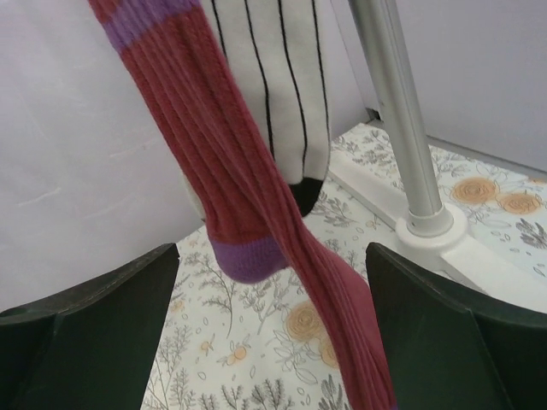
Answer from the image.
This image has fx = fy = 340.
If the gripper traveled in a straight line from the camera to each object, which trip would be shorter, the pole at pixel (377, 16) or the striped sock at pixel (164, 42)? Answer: the striped sock
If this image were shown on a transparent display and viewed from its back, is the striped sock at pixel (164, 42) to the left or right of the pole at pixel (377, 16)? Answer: right
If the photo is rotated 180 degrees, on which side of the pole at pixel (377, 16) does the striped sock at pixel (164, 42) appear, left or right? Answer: right
